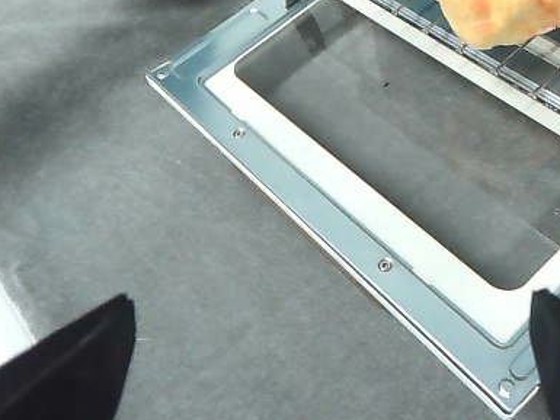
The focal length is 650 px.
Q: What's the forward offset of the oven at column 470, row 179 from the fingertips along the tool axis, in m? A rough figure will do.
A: 0.24
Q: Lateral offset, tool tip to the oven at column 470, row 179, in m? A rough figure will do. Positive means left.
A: -0.08
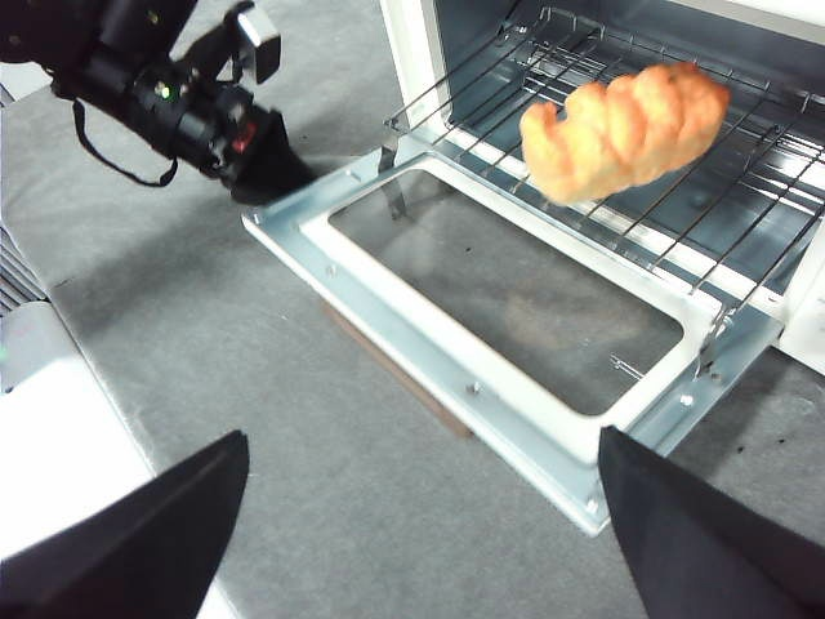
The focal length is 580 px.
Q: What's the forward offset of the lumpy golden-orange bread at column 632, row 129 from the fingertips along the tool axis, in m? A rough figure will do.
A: 0.20
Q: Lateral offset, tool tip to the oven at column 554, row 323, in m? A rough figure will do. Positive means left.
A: -0.09
